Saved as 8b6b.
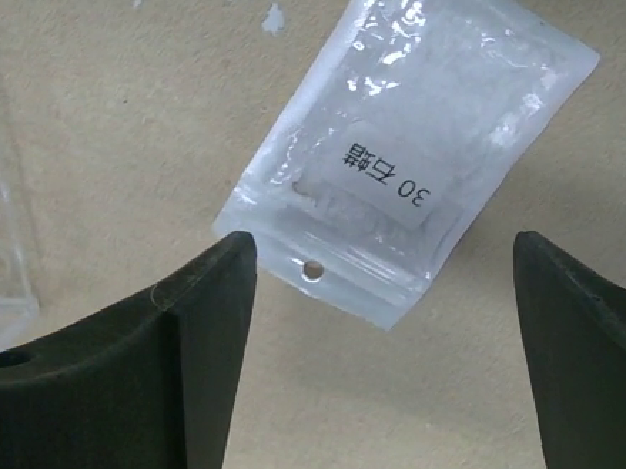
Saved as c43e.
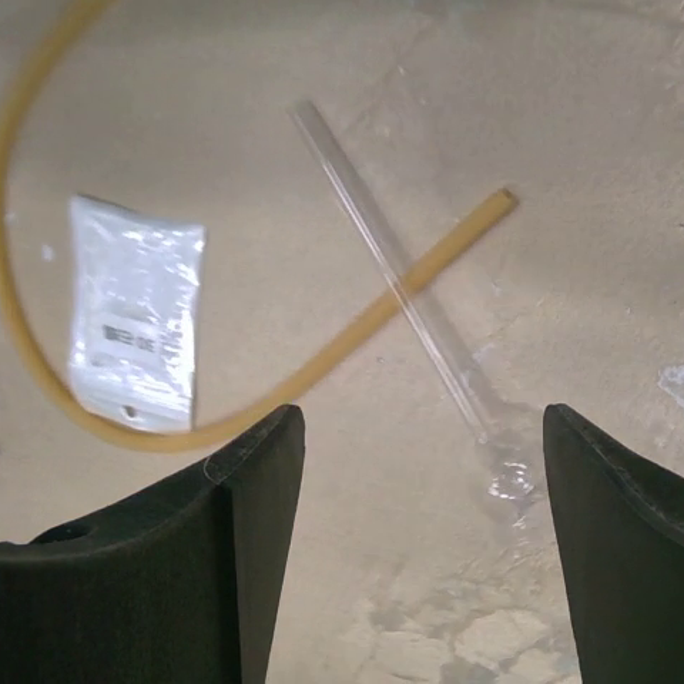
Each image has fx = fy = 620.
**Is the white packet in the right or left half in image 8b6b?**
Right

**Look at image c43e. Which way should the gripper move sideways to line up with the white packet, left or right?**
Left

